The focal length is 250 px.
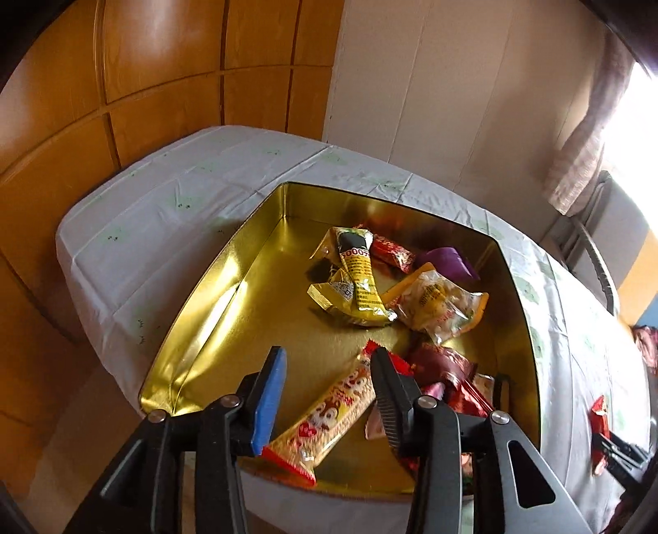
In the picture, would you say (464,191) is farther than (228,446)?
Yes

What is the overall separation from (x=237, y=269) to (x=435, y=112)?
4.138ft

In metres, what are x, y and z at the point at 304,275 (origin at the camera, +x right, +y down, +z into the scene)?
(-0.023, -0.011, 0.254)

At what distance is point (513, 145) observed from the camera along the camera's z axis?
2.720 feet

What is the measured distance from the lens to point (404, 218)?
11.09 inches

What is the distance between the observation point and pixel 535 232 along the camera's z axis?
1.030 metres

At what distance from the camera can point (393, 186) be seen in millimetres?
400

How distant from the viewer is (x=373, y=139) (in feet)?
3.943

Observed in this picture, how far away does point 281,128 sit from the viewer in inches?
37.32

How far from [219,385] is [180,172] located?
0.398m

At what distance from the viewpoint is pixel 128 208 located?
29.7 centimetres

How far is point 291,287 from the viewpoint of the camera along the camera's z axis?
0.796ft

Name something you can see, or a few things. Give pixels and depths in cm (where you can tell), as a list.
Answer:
- wooden panelled wall (103, 102)
- yellow packet (362, 279): 21.0 cm
- gold tin box (205, 328): 19.2 cm
- clear bag (440, 304)

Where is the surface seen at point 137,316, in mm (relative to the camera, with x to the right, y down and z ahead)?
(-183, 30, 194)

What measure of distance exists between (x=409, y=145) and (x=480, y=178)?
41.3 cm

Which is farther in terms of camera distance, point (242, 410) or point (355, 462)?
point (355, 462)

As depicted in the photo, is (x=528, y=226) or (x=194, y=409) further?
(x=528, y=226)

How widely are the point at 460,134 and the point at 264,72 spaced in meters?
0.937
